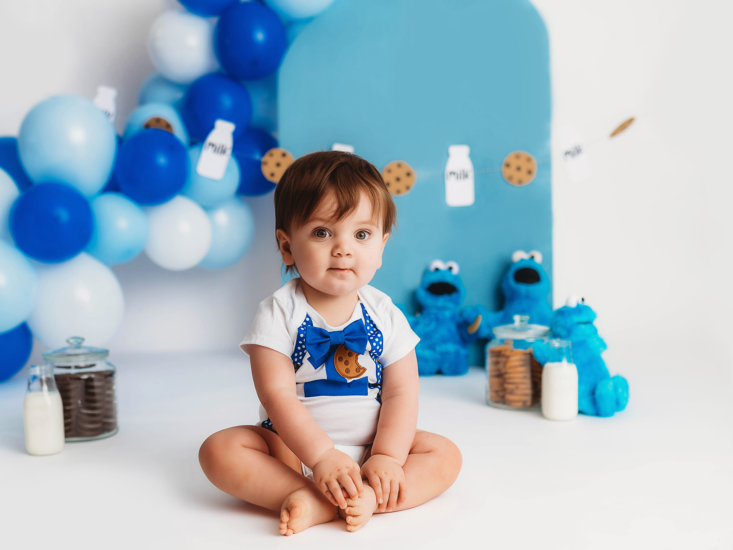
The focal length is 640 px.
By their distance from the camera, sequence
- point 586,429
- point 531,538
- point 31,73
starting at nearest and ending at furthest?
1. point 531,538
2. point 586,429
3. point 31,73

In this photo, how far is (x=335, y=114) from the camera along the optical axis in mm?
2144

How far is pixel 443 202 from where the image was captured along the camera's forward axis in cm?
211

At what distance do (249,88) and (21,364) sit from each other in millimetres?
1197

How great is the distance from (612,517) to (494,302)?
47.3 inches

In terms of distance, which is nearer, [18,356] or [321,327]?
[321,327]

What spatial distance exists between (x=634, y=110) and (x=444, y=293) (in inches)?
39.0

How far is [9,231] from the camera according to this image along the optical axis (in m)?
1.75

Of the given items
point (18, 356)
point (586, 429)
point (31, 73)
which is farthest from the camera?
point (31, 73)

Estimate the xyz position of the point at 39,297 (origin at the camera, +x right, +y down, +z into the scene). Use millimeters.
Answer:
(-920, 63, 1771)

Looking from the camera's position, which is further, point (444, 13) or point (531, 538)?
point (444, 13)

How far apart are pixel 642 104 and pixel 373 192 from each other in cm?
171

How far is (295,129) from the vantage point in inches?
85.2

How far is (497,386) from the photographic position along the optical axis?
1629 mm

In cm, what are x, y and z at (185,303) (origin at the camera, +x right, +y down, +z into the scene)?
(-70, 11, 247)

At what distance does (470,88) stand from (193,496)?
5.15ft

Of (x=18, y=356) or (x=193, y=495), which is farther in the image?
(x=18, y=356)

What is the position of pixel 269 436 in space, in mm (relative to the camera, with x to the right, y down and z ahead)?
(-158, 262, 1035)

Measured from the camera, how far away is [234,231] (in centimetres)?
218

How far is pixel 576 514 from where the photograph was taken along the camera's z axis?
3.15 ft

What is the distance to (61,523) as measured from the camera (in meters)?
0.93

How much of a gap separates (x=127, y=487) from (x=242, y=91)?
1.43 meters

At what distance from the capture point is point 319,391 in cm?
103
